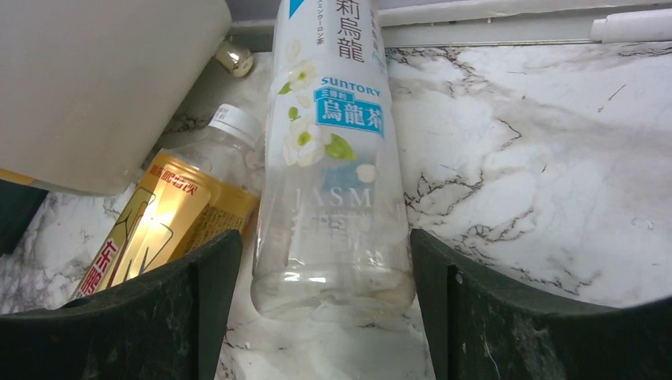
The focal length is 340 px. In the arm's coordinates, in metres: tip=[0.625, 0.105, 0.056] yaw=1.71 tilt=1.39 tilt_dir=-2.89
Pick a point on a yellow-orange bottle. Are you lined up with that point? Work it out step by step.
Yellow-orange bottle: at (170, 229)
Spot straight below the gripper: (322, 234)
Offset right in the image ≈ -0.089 m
Offset up in the image ≈ 0.015 m
Image right, in the arm's axes = (cos(yaw), sin(yaw)) = (cos(1.71), sin(1.71)) = (-0.139, 0.990)
Image up, in the arm's axes = (-sin(yaw), cos(yaw)) = (-0.990, -0.139)
Move = offset right × image right + offset up × image up = -0.089 × (-0.139, 0.990) + 0.015 × (-0.990, -0.139) = (-0.002, -0.090) m
Goal = tip + move = (0.625, 0.105) + (-0.002, -0.090) = (0.623, 0.015) m
Distance to move = √((-0.002)² + (-0.090)²) = 0.090 m
Lined up (within 0.02 m)? 0.090 ≥ 0.02, so no
